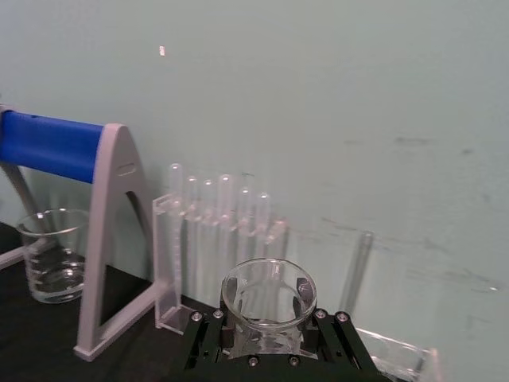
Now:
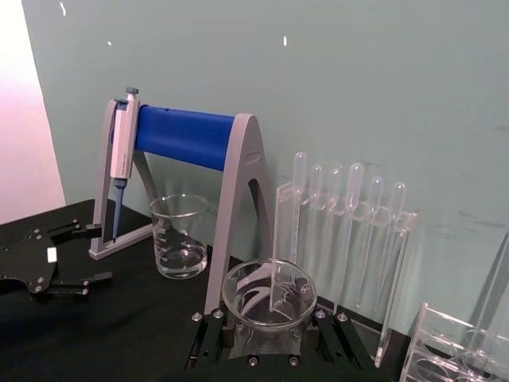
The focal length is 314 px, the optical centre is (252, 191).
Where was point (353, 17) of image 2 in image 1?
[222, 33]
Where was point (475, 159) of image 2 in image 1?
[330, 169]
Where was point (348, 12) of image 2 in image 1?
[217, 27]
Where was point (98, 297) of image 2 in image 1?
out of view
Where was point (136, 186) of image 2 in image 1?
[16, 201]
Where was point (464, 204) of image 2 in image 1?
[325, 211]
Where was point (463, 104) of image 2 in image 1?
[317, 119]
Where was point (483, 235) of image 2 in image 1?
[342, 238]
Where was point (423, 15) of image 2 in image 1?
[280, 36]
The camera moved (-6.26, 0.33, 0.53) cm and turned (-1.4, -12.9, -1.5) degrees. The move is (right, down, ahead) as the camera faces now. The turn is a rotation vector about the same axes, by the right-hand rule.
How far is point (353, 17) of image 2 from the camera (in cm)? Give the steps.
Same point in image 1: (222, 33)
Lens distortion: small
Corrected for the turn = (222, 33) rotated by (1.4, 12.9, 1.5) degrees = (297, 23)
Shift in x = 297 − 353 = -56 px
Pixels from centre = 297 − 252 = 45 px
Depth = (focal length × move right − pixels from centre × move ahead) ÷ shift = (314 × (-6.26) − 45 × 0.53) ÷ (-56) = (-1965.64 − 23.85) ÷ (-56) = -1989.49 ÷ (-56) = 35.5 cm
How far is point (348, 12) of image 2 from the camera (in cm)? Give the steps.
Same point in image 1: (217, 27)
Lens distortion: small
Corrected for the turn = (217, 27) rotated by (1.4, 12.9, 1.5) degrees = (292, 17)
Shift in x = 292 − 348 = -56 px
Pixels from centre = 292 − 252 = 40 px
Depth = (focal length × move right − pixels from centre × move ahead) ÷ shift = (314 × (-6.26) − 40 × 0.53) ÷ (-56) = (-1965.64 − 21.2) ÷ (-56) = -1986.84 ÷ (-56) = 35.5 cm
